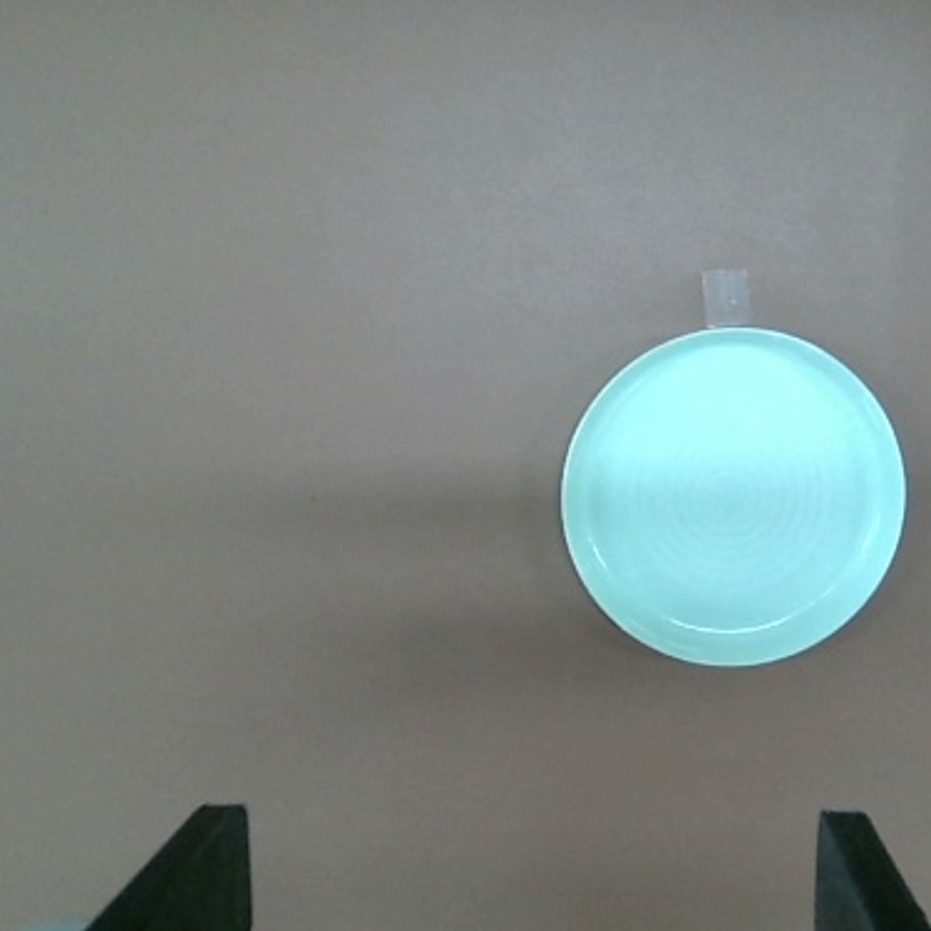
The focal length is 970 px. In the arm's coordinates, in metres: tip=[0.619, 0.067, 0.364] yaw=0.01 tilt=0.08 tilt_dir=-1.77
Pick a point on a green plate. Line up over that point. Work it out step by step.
Green plate: pixel (733, 492)
Going straight down, the gripper lands at: (587, 472)
Gap right in the image ≈ 0.080 m
Gap up in the image ≈ -0.013 m
Image right, in the arm's axes = (cos(yaw), sin(yaw)) = (cos(0.01), sin(0.01)) = (1.000, 0.010)
Image up, in the arm's axes = (-sin(yaw), cos(yaw)) = (-0.010, 1.000)
Move = gap right * image right + gap up * image up = 0.080 * (1.000, 0.010) + (-0.013) * (-0.010, 1.000) = (0.080, -0.012) m
Target = tip + move = (0.619, 0.067) + (0.080, -0.012) = (0.699, 0.055) m
Distance to move = sqrt(0.080^2 + (-0.012)^2) = 0.081 m
Already lined up (within 0.02 m)? 0.081 >= 0.02, so no
